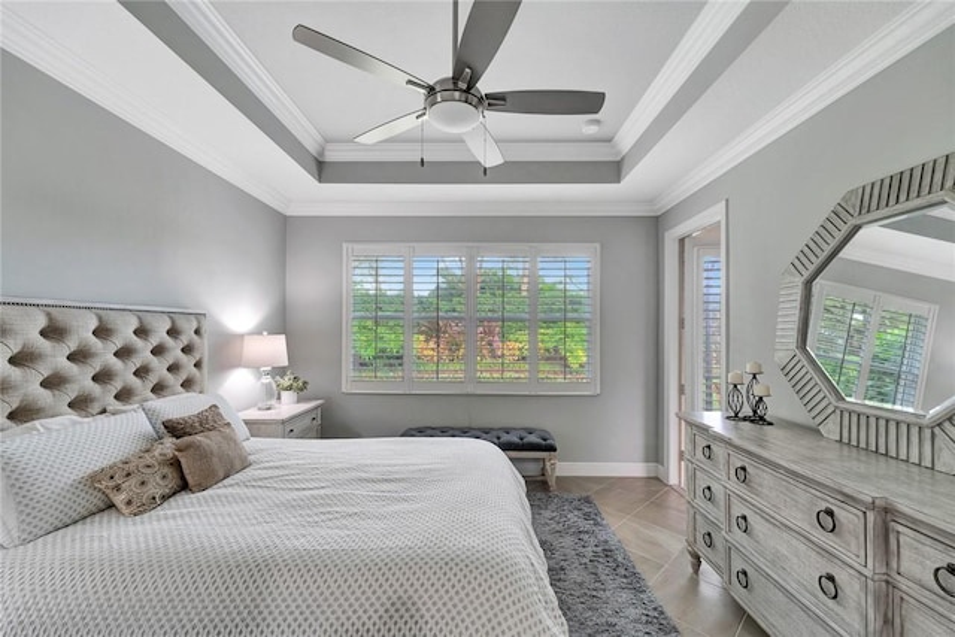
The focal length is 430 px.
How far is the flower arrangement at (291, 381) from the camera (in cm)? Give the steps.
Edge pixels: (274, 379), (309, 383)
Real size ≈ 29.2 cm
Size in pixels = √((309 - 274)² + (383 - 379)²) = 35 px
Distance = focal length · real size / size in pixels = 430 · 29.2 / 35 = 358.7 cm
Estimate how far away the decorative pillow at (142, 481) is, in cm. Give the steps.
Edge pixels: (89, 483), (175, 440)
Real size ≈ 35.8 cm
Size in pixels = √((175 - 89)² + (483 - 440)²) = 96 px
Distance = focal length · real size / size in pixels = 430 · 35.8 / 96 = 160.4 cm
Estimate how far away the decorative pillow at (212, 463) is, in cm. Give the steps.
Edge pixels: (181, 468), (244, 445)
Real size ≈ 29.3 cm
Size in pixels = √((244 - 181)² + (468 - 445)²) = 67 px
Distance = focal length · real size / size in pixels = 430 · 29.3 / 67 = 188.0 cm
